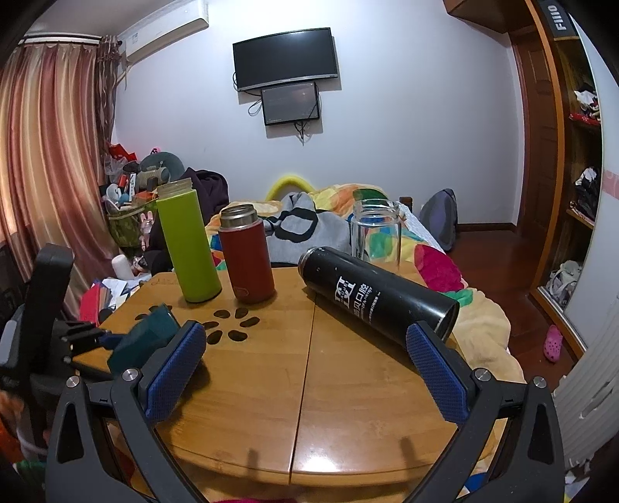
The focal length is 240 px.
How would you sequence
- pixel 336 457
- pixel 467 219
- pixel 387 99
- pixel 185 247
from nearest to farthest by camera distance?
pixel 336 457 → pixel 185 247 → pixel 387 99 → pixel 467 219

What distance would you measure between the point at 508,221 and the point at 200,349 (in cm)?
265.2

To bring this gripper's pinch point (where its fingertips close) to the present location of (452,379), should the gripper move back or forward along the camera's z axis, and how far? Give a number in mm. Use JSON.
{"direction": "back", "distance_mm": 65}

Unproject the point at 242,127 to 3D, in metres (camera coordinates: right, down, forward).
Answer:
(-0.472, -0.993, 1.598)

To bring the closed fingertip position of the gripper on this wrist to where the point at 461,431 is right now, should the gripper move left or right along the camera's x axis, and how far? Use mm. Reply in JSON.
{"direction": "right", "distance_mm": 42}

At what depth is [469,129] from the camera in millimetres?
1404

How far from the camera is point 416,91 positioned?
1.340 meters

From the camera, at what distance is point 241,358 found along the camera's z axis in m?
0.228

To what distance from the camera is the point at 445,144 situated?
59.15 inches

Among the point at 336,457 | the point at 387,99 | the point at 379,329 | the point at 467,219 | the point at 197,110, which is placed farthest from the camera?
the point at 467,219

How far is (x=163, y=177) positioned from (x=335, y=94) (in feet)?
4.835

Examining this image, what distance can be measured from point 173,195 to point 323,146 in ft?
5.184

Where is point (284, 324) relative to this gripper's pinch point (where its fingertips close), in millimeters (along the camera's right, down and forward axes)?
(-24, 43, 148)

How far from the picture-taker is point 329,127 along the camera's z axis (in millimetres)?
1563

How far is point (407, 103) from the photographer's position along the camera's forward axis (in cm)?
139.9

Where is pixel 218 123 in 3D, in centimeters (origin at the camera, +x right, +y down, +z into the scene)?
(-67.7, -104.9, 158.6)

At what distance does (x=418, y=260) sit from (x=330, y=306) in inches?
13.14

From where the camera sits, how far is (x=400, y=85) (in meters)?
1.337

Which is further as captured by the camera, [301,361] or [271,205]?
[271,205]

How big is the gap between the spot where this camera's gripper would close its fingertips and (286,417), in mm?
101

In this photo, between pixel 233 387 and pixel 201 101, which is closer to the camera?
pixel 233 387

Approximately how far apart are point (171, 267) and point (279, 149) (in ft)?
4.155

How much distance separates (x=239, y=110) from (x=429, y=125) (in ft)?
4.797

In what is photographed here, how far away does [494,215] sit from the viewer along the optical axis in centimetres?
170.5

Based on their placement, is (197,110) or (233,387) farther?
(197,110)

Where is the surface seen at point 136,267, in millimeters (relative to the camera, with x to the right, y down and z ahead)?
(-825, 54, 972)

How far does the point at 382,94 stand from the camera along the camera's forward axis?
139.4 centimetres
